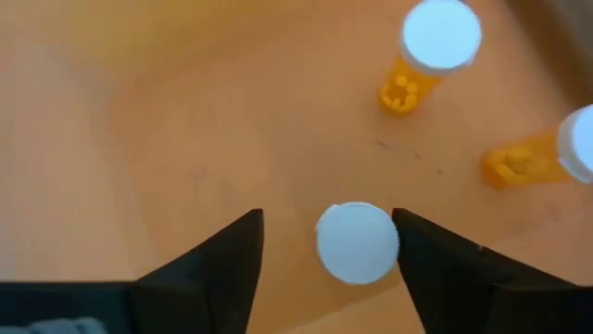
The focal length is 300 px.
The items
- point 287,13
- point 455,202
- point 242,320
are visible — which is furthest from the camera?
point 287,13

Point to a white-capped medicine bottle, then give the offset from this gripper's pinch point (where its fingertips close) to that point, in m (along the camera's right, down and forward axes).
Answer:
(357, 243), offset (0.008, 0.005, -0.016)

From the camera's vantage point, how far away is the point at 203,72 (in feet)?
0.58

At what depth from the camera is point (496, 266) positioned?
0.06 metres

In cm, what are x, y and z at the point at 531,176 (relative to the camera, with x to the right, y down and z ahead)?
(10.1, 0.3, 12.7)

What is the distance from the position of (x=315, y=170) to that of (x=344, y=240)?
0.07 meters

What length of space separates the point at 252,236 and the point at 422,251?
1.89 inches

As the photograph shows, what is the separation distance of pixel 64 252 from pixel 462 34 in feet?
0.72

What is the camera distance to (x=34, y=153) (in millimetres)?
177

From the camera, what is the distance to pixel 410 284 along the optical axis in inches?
3.59

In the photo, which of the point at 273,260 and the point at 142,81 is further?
the point at 142,81

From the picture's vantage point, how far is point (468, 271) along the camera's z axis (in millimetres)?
64

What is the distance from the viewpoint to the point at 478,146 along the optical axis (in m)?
0.16

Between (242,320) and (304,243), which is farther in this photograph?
(304,243)

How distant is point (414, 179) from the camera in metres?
0.16

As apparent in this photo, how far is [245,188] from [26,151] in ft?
0.45

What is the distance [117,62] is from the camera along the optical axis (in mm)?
181

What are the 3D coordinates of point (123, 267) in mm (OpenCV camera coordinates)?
(-96, 55, 164)
